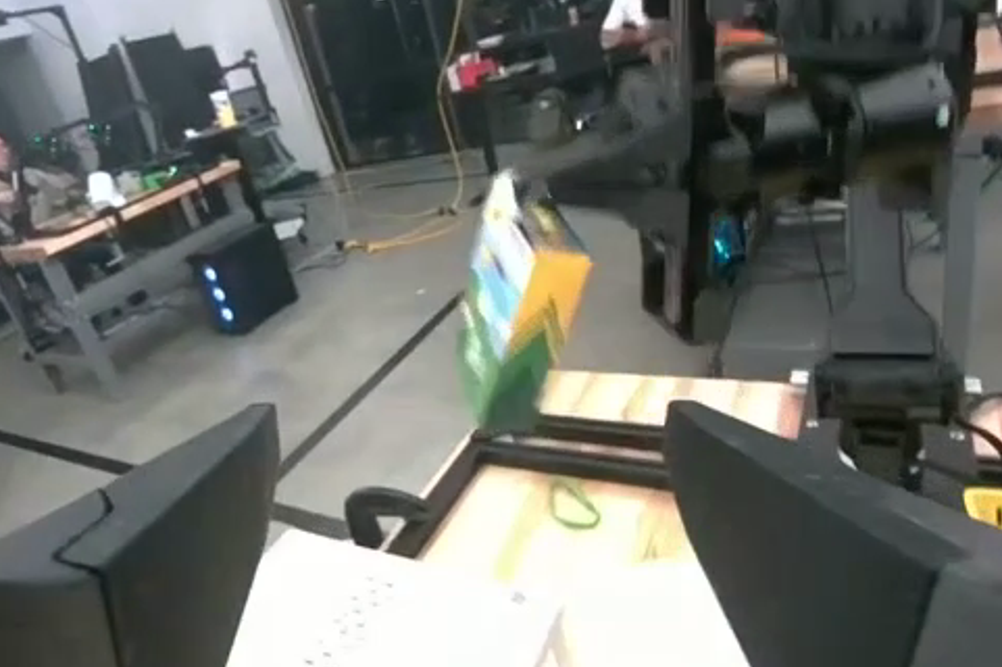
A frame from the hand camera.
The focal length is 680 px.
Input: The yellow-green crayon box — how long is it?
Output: 10.3 centimetres
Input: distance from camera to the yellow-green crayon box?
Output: 27.1 centimetres
